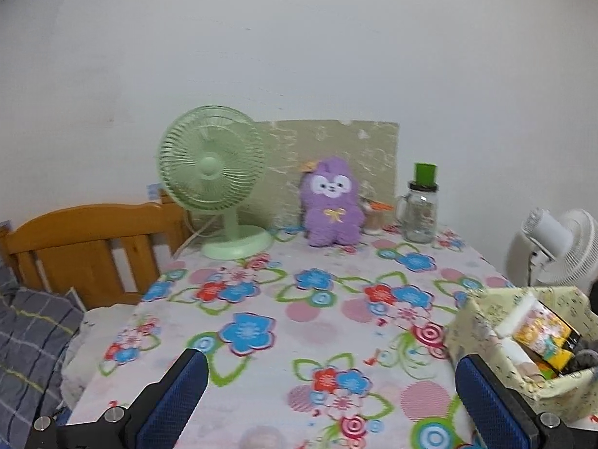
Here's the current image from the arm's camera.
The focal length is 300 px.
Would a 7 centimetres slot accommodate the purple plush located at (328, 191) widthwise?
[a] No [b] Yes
a

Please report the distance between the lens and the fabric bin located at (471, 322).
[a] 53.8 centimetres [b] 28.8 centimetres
b

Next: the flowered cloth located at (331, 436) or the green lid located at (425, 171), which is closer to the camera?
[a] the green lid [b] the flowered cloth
b

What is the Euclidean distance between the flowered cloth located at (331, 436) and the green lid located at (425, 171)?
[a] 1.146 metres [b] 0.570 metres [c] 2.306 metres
b

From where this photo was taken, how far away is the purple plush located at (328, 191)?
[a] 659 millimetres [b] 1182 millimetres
a

